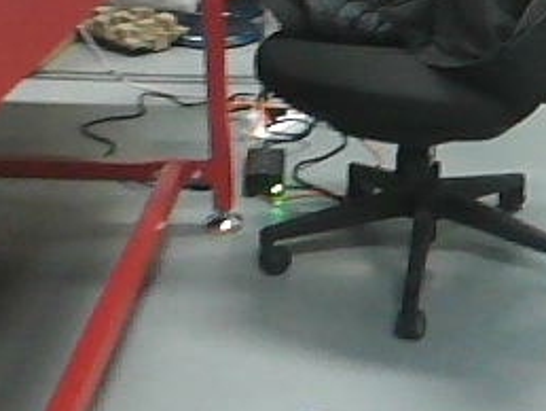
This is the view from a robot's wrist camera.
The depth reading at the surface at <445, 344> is 6 feet.
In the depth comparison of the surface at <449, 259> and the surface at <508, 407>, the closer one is the surface at <508, 407>.
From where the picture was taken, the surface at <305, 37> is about 6 feet away.
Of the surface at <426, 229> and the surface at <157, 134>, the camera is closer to the surface at <426, 229>.
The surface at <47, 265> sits 7 feet from the camera.
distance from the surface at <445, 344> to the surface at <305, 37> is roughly 2 feet
